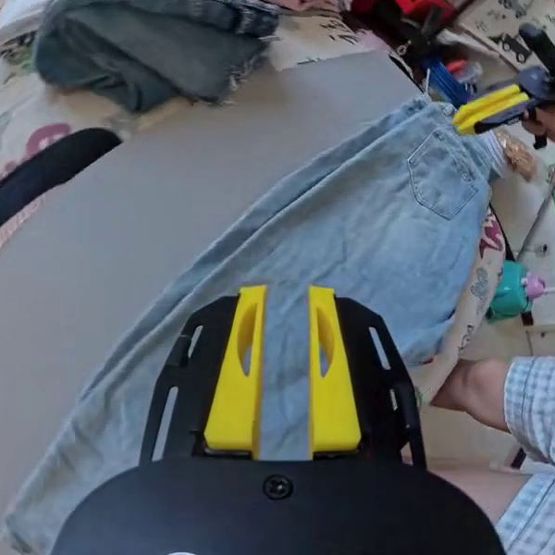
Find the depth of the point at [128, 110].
11.1 in
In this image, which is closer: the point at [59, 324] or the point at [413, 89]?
The point at [59, 324]
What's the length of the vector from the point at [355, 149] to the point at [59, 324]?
17.6 in
